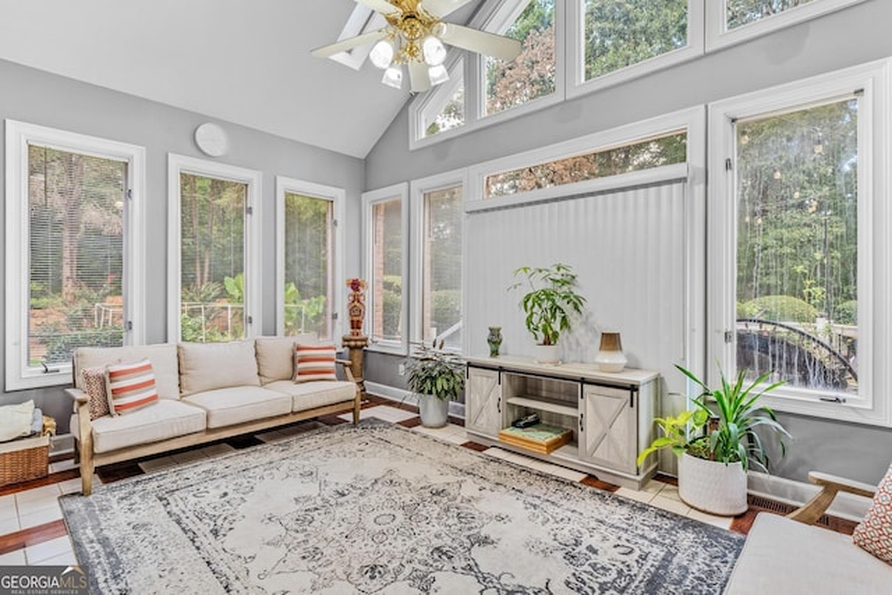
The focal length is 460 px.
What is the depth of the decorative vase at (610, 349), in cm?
328.7
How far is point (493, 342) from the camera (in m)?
4.098
